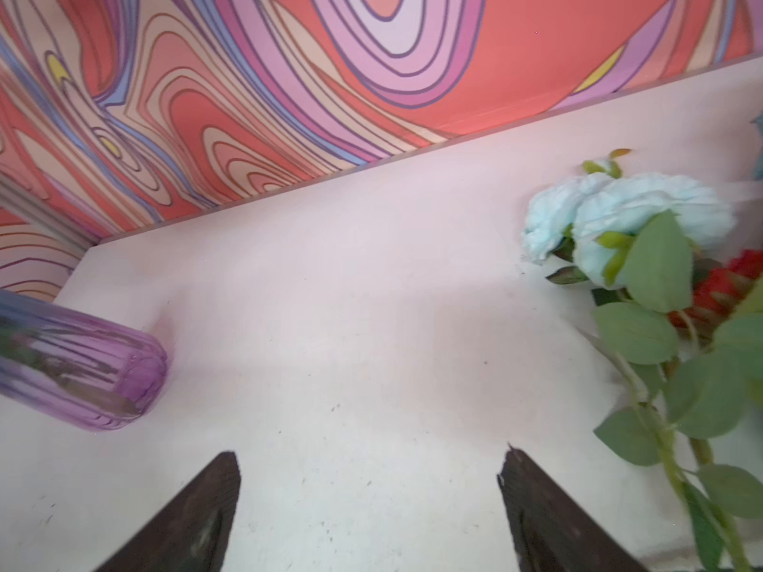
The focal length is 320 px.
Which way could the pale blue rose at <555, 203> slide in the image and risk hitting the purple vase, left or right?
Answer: Left.
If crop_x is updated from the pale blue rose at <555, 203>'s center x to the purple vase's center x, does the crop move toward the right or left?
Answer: Left.
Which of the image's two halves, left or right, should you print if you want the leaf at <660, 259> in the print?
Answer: Right.
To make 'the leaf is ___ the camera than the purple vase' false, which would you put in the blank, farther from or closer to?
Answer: Farther from.
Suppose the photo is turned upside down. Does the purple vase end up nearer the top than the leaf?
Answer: Yes.
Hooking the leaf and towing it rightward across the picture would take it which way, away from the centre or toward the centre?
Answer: Away from the centre.
